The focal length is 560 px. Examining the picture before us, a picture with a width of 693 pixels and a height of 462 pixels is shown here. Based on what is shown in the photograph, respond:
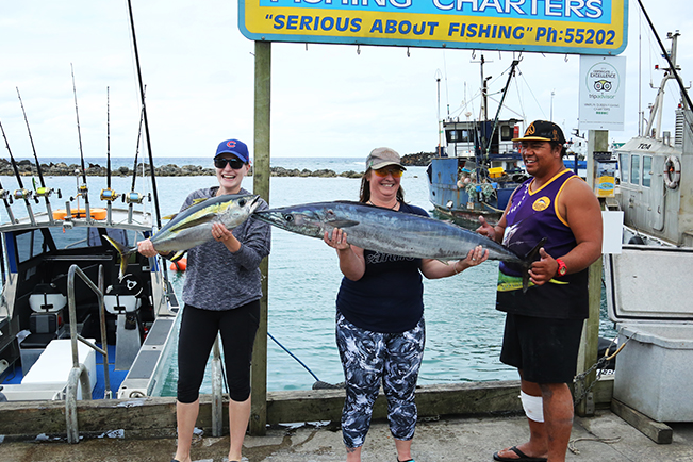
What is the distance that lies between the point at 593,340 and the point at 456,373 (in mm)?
6360

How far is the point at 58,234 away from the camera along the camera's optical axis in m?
7.33

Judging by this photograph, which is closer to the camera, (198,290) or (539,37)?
(198,290)

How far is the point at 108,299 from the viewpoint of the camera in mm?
7272

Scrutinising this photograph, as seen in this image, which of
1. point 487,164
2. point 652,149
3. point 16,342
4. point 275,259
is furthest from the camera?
point 487,164

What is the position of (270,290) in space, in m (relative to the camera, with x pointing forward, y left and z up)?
(17.09, 2.33, -1.81)

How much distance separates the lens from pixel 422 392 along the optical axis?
3959 mm

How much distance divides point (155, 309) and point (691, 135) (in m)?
12.4

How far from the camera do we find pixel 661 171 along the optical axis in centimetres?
1417

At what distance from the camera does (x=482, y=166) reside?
85.3ft

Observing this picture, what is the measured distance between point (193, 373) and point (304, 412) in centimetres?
110

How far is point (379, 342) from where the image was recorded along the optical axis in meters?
2.94

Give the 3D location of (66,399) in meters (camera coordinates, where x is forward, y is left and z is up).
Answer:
(3.46, 1.75, -1.05)

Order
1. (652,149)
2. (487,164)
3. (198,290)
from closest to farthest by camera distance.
(198,290) < (652,149) < (487,164)

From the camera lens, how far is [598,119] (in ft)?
12.8

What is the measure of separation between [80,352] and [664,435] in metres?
5.29

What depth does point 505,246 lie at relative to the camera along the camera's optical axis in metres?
3.02

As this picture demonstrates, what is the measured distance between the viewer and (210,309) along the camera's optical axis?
2965 mm

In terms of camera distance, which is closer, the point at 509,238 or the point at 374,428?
the point at 509,238

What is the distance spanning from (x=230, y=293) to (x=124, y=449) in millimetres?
1326

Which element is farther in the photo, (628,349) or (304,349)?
(304,349)

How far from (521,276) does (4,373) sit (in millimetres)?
6194

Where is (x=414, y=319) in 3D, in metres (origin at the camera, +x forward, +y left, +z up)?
(2.96, -0.36, -0.47)
